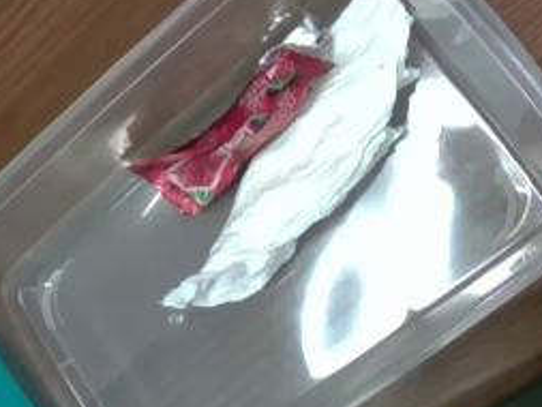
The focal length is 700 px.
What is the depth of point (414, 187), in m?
0.381
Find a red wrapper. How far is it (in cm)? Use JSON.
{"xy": [193, 172], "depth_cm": 39.1}
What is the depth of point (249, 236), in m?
0.371
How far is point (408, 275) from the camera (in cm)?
38.3
